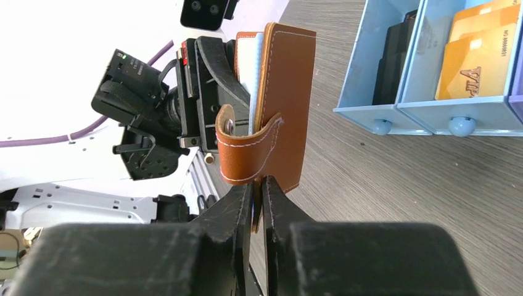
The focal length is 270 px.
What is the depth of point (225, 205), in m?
0.096
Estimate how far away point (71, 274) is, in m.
0.030
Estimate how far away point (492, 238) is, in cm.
21.7
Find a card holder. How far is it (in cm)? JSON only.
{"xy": [266, 153], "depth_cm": 12.4}
